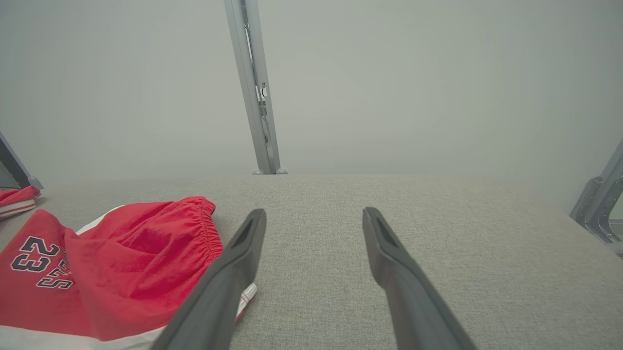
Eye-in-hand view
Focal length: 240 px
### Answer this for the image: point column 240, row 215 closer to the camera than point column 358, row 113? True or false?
True

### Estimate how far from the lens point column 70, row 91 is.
718 mm

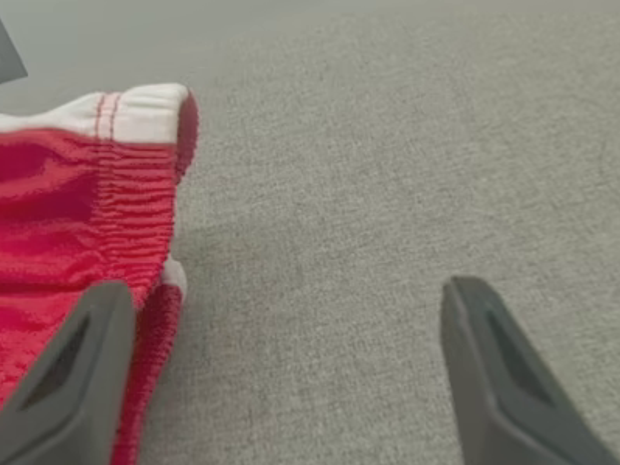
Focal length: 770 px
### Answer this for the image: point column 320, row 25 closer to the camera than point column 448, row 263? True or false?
False

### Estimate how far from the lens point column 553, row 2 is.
323 mm

